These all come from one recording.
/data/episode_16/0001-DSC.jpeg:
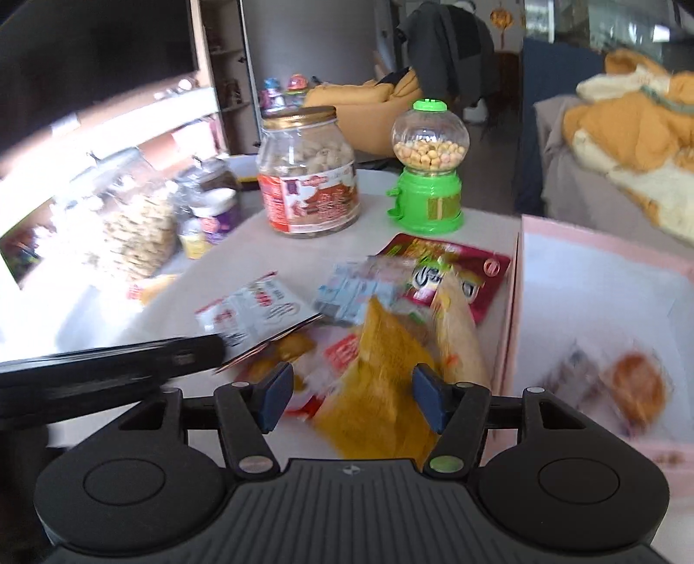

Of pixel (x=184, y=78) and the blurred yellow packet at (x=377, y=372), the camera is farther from pixel (x=184, y=78).
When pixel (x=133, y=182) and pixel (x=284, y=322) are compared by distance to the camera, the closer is pixel (x=284, y=322).
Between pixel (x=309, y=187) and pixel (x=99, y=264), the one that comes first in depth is pixel (x=309, y=187).
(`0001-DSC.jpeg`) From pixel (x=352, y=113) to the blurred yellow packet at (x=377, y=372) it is 152 cm.
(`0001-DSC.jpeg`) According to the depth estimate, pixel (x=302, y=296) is 30 cm from the camera.
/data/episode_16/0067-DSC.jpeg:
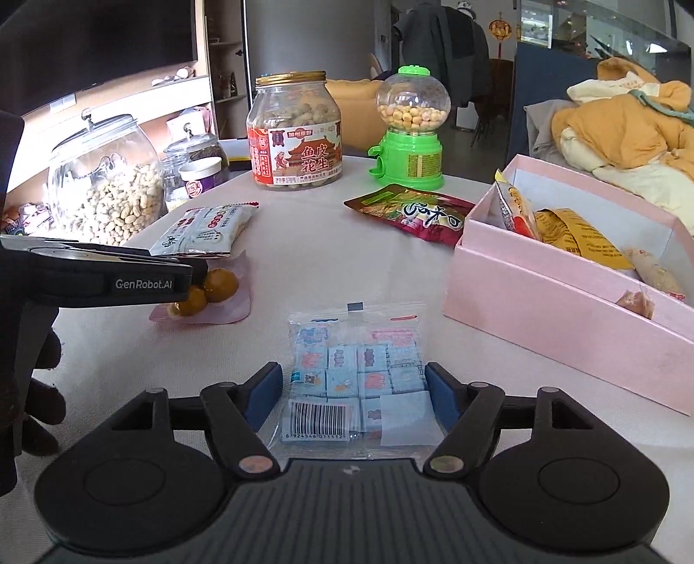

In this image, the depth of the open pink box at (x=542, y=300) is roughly 15 cm.
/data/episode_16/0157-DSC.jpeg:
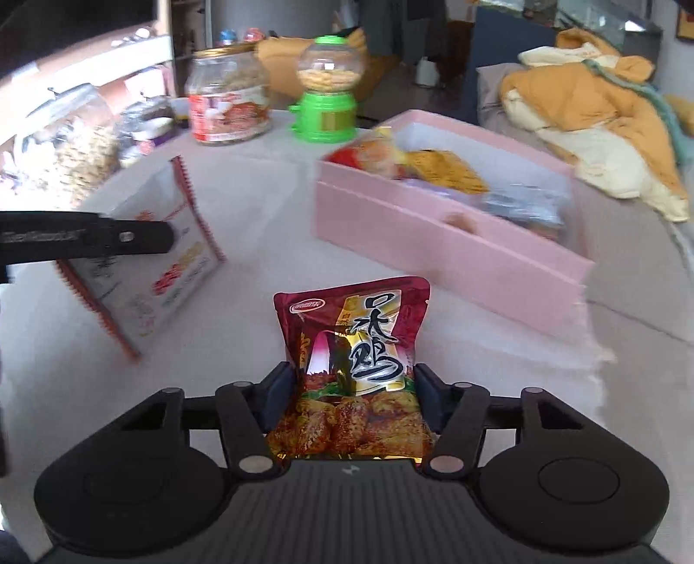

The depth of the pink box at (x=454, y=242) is 20 cm.
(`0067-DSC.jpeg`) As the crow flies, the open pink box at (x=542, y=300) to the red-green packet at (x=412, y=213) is 16 cm.
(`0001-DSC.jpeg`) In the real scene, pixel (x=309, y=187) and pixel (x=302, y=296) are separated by 12 cm, point to point.
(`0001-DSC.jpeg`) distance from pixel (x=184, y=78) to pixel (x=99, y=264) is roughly 191 cm
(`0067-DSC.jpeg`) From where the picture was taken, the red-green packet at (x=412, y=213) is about 28 cm away.
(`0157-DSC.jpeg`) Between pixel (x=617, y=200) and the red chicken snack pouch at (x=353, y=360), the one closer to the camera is the red chicken snack pouch at (x=353, y=360).
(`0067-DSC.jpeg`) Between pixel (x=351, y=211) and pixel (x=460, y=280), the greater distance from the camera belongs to pixel (x=351, y=211).
